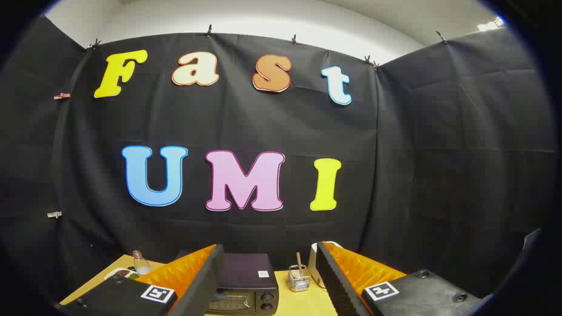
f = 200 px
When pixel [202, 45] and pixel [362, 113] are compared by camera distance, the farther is pixel [362, 113].
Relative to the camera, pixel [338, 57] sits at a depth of one hundred three centimetres.
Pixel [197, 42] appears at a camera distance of eighty-one centimetres.
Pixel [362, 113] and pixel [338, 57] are forty-four centimetres apart.
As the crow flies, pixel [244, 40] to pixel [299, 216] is one hundred eleven centimetres.
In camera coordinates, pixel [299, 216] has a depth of ninety centimetres.
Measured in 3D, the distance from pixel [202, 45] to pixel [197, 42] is four centimetres.
